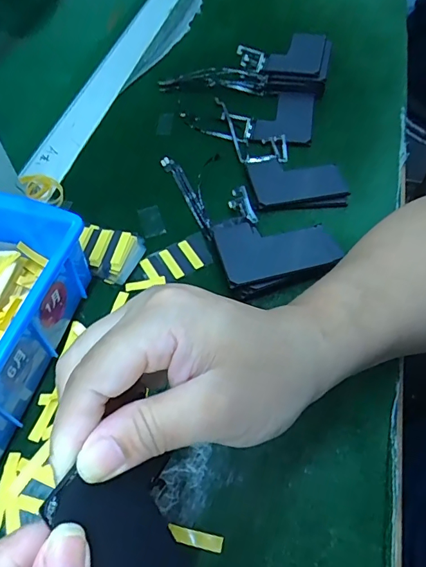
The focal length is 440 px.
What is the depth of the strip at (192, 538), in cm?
23.2
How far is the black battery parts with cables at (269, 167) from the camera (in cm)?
40.0
